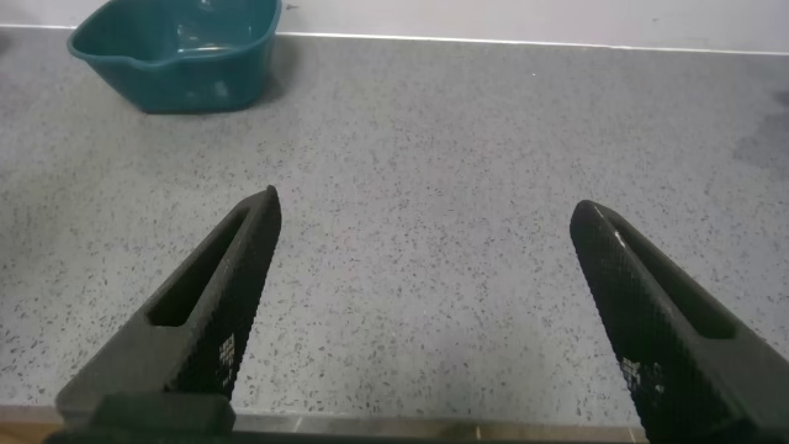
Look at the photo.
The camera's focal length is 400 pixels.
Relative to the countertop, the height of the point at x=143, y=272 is 0 in.
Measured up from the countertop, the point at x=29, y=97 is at 0 in.
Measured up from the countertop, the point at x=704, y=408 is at 7 in.
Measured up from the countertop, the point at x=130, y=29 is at 2 in.
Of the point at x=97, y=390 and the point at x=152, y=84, the point at x=97, y=390 is higher.
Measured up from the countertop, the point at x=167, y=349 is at 8 in.
